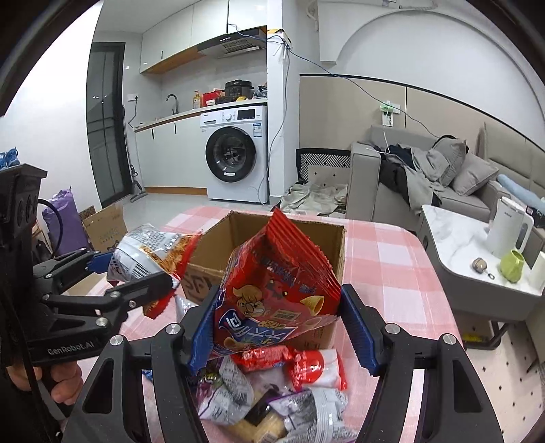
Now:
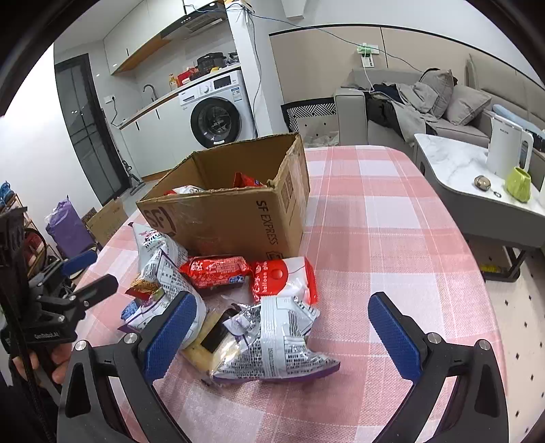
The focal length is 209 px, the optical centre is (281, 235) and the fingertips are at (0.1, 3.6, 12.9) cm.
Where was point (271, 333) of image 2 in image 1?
[324, 420]
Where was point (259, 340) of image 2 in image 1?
[316, 425]
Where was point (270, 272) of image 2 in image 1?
[309, 361]
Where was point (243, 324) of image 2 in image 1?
[292, 409]
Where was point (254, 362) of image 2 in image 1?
[308, 440]
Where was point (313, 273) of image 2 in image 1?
[342, 363]
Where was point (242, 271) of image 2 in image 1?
[285, 359]
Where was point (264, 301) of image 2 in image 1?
[316, 394]
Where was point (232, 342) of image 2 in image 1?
[276, 419]
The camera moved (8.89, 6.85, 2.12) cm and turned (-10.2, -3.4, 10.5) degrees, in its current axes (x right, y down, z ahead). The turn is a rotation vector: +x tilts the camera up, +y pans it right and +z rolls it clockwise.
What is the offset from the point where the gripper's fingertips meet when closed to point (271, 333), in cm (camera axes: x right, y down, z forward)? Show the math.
Match in image 1: (324, 420)
Lens distortion: too large to triangulate
Depth: about 14.5 cm
Right of the camera: about -0.8 cm
Down from the camera: about 7.3 cm
Offset = (right, down, depth) - fingertips = (-0.8, 7.3, 14.5) - (0.1, 3.6, 12.9) = (-0.9, 3.7, 1.6) cm
If I closed now, would that point be between the fingertips? no
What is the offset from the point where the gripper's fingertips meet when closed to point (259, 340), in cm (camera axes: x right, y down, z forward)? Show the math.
Match in image 1: (316, 425)
Lens distortion: too large to triangulate
Depth: about 14.2 cm
Right of the camera: about -1.7 cm
Down from the camera: about 7.8 cm
Offset = (right, down, depth) - fingertips = (-1.7, 7.8, 14.2) - (0.1, 3.6, 12.9) = (-1.8, 4.2, 1.3) cm
If I closed now, would that point be between the fingertips? no
